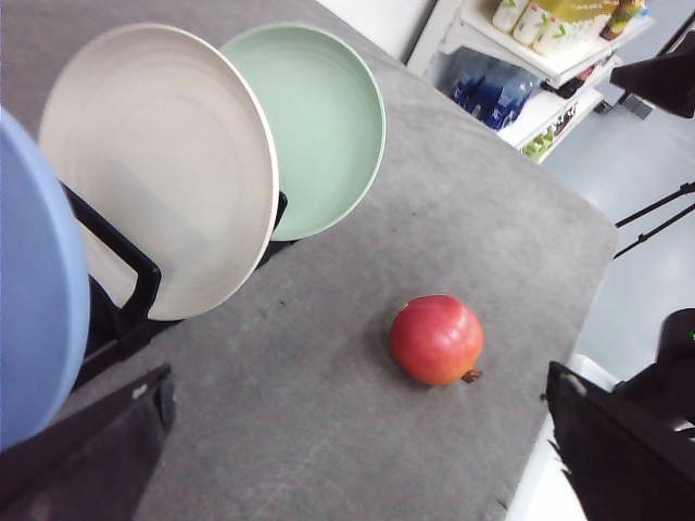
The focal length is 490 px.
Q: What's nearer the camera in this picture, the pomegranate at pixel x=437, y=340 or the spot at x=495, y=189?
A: the pomegranate at pixel x=437, y=340
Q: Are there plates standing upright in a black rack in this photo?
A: Yes, several plates are standing in a black rack.
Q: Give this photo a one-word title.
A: Kitchenware
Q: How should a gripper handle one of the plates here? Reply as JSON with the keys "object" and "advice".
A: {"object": "plate", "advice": "Grip it gently by the rim and lift it straight out of its slot without knocking its neighbours."}
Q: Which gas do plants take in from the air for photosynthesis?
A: Plants take in carbon dioxide for photosynthesis.
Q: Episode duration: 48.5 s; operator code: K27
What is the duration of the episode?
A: The episode lasts 48.5 s.
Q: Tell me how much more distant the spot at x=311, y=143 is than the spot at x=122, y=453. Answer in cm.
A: Depth difference is 40.0 centimetres.
